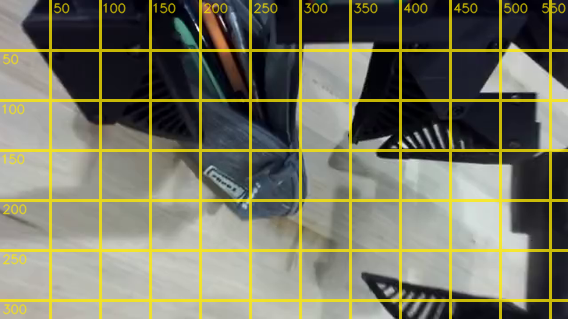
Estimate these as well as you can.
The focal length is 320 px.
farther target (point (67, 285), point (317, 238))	point (317, 238)
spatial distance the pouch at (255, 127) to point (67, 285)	19 centimeters
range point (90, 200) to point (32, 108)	8 centimeters
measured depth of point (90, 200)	25 centimeters
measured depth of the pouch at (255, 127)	21 centimeters
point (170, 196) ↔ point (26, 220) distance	10 centimeters
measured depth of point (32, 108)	25 centimeters
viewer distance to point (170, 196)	28 centimeters
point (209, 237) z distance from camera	28 centimeters
